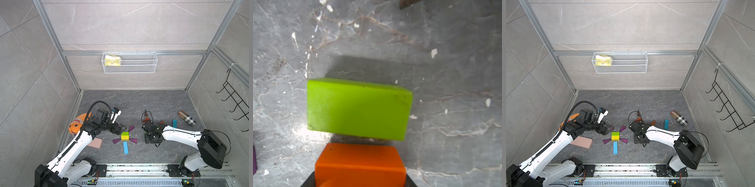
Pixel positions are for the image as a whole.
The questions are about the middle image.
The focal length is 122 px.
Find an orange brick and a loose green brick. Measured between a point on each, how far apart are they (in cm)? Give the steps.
Orange brick: pixel (360, 175), depth ≈ 8.1 cm
Loose green brick: pixel (359, 110), depth ≈ 7.0 cm
Gap in the image plane ≈ 4.1 cm
Depth gap = 8.1 - 7.0 = 1.1 cm
Distance = √(gap in the image plane² + depth gap²) = √(4.1² + 1.1²) = 4.2 cm
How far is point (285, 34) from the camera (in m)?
0.088
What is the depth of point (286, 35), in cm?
8.8
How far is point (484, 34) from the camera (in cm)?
8.5
